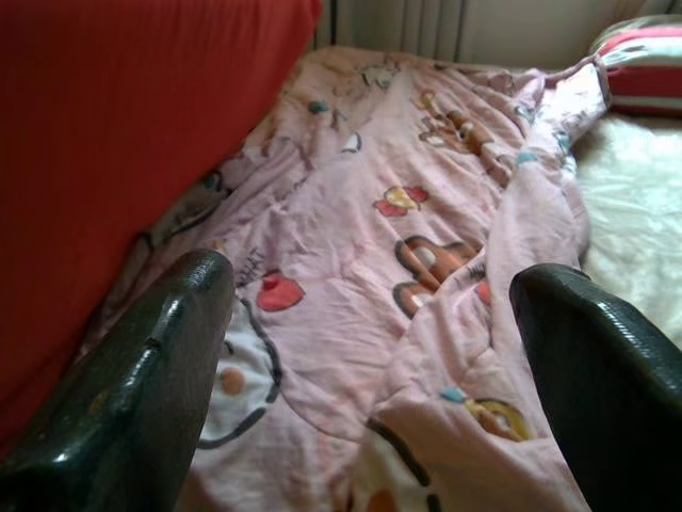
The depth of the surface at (x=191, y=492) is 0.372 m.
The depth of the surface at (x=403, y=170) is 0.793 m.
The depth of the surface at (x=653, y=33) is 1.062 m.
The depth of the surface at (x=465, y=107) is 1.073 m.
The depth of the surface at (x=111, y=294) is 0.565 m.
